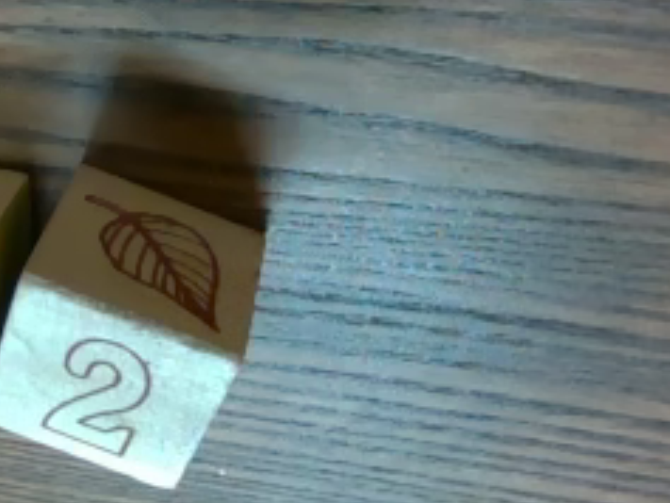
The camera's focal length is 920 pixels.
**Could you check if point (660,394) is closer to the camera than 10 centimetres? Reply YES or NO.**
NO

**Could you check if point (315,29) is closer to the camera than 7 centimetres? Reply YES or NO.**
NO

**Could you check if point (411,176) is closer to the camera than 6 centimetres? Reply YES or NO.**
NO

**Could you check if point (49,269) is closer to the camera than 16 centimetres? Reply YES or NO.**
YES

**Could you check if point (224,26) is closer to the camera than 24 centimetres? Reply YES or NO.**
YES

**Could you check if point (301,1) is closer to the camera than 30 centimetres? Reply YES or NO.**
YES

